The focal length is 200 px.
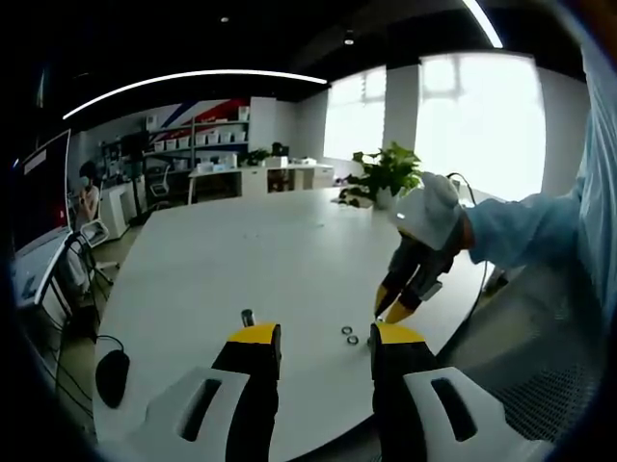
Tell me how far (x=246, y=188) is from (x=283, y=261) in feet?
8.784

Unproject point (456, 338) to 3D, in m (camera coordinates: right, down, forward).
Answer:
(0.252, 0.194, 0.286)

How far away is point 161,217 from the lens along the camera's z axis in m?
0.780

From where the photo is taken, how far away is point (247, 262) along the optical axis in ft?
1.643

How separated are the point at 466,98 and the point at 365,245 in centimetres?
255.6

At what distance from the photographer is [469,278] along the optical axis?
1.530 ft

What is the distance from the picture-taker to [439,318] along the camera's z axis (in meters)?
0.341

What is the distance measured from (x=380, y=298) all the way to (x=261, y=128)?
5734 millimetres

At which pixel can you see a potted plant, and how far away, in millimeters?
(385, 175), 945 millimeters

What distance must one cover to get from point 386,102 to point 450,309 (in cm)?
336.5

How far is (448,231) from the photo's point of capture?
185mm

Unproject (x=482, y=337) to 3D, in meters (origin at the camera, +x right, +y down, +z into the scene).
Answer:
(0.311, 0.198, 0.266)

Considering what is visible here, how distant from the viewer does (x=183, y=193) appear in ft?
12.304

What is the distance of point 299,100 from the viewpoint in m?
5.007

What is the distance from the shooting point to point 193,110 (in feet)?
12.754

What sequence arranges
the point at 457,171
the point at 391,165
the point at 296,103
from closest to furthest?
the point at 391,165 → the point at 457,171 → the point at 296,103

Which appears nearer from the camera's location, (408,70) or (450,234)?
(450,234)

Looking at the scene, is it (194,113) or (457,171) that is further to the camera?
(194,113)

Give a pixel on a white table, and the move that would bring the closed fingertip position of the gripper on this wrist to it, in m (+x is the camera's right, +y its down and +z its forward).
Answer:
[241,249], offset (-0.231, -0.007, 0.438)
